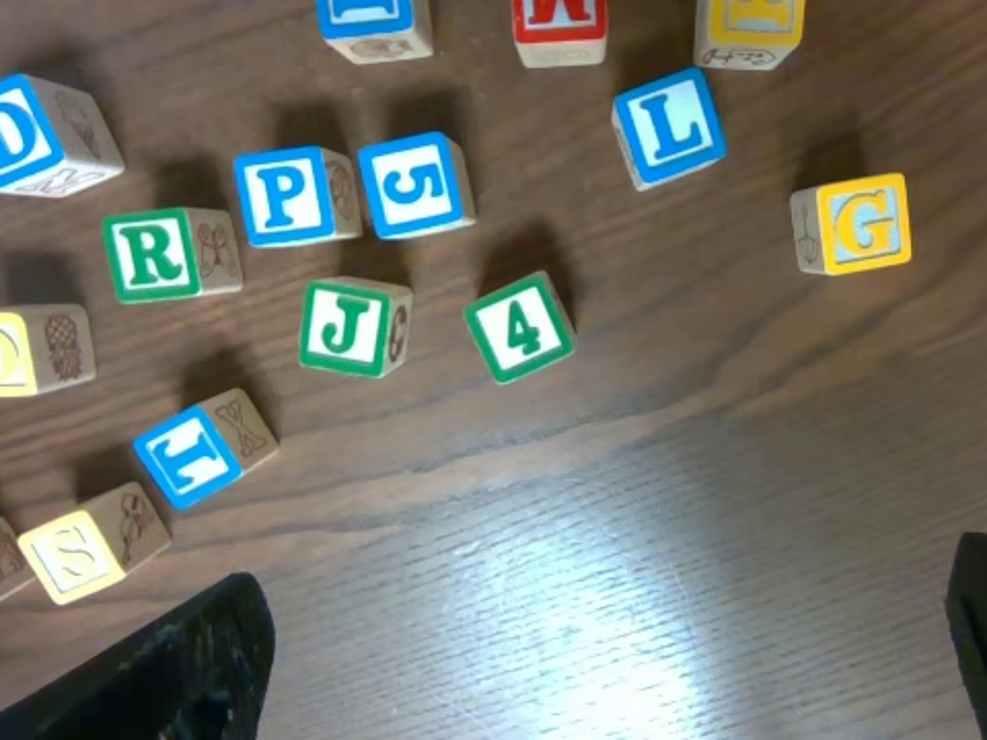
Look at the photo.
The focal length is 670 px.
Query: If something is placed just right of the green-faced cube at 171,247 in the picture, is it on the side of the green-faced cube at 171,247 that faces the wooden block at 15,350?
Result: no
Query: To crop this photo so the green-faced cube at 171,247 is cut out but the wooden block at 15,350 stays in, which side should be trimmed: left or right?
Result: right
